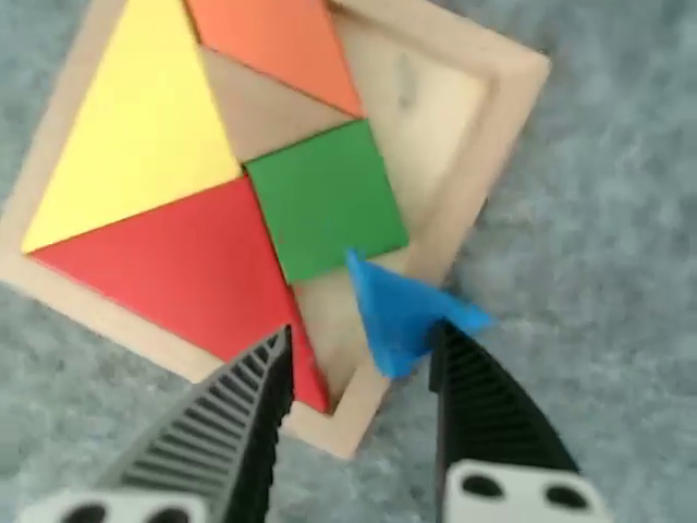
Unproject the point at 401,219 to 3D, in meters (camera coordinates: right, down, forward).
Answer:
(0.017, -0.009, 0.131)

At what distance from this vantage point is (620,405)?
0.443 ft

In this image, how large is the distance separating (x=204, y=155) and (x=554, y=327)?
105 mm

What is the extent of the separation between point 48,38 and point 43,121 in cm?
2.5

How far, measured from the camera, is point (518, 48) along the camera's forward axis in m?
0.124

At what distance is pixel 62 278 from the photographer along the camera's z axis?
138mm

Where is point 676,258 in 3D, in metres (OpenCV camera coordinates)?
(0.090, 0.001, 0.132)

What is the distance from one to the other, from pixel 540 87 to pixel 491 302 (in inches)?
2.23

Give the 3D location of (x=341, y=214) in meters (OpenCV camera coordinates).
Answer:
(0.001, -0.011, 0.130)

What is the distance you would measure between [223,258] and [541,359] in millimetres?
91

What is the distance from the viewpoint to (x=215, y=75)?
13.0 centimetres

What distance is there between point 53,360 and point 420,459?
4.34 inches

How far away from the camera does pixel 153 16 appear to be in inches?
5.06

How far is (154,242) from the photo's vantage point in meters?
0.135

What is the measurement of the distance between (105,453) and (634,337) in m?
0.154

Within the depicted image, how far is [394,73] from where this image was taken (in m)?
0.131

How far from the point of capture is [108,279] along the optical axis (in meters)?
0.137

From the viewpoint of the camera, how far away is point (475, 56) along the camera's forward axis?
0.127m
